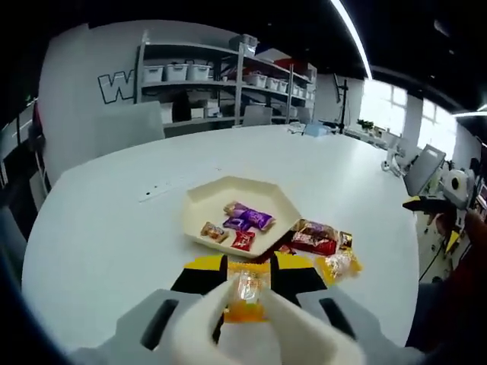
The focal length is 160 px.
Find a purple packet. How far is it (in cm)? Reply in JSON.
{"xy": [236, 223], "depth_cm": 26.0}
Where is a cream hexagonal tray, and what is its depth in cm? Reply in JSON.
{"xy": [207, 199], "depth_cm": 32.4}
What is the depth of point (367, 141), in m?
2.265
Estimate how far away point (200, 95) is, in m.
2.333
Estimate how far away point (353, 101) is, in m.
3.860
